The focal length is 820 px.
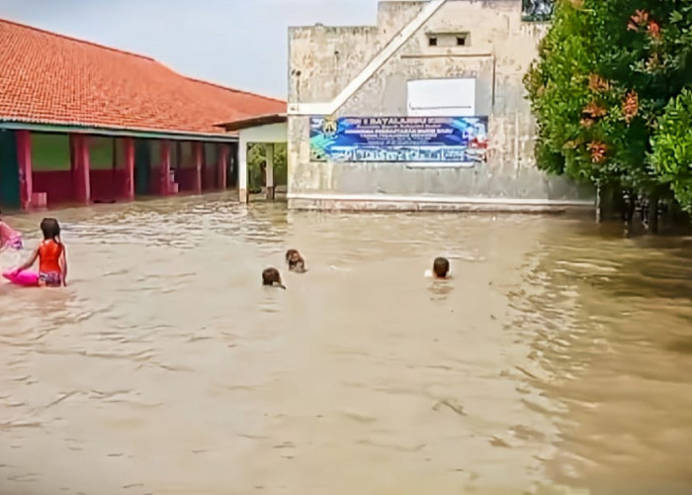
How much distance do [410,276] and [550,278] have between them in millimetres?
2015

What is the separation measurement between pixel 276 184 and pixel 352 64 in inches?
555

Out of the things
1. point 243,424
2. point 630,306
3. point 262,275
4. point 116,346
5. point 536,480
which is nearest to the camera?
point 536,480

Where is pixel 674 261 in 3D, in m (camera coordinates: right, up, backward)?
(5.46, -0.24, -13.66)

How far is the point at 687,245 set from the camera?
16.1 metres

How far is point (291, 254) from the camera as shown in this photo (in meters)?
12.7

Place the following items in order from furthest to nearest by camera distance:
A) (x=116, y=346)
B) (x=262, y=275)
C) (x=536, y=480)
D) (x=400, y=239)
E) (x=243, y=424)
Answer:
(x=400, y=239) → (x=262, y=275) → (x=116, y=346) → (x=243, y=424) → (x=536, y=480)

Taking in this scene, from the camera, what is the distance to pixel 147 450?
5.07 m

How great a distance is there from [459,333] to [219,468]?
4105 mm

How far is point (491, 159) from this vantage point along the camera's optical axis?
24.0 meters

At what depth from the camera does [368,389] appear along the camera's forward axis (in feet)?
21.1

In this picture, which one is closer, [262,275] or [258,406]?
[258,406]

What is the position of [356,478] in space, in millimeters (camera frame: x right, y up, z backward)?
(59, -1317, -4691)

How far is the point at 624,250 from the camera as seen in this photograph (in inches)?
595

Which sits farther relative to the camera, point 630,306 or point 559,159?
point 559,159

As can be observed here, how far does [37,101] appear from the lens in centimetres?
2412

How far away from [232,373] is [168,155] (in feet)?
85.9

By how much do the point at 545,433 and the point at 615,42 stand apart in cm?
659

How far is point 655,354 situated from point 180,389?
14.0 feet

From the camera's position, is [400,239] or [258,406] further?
[400,239]

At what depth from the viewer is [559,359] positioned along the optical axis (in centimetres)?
732

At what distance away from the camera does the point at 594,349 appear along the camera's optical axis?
767 cm

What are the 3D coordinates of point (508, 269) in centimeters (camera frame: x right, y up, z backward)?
(254, -35, -1284)
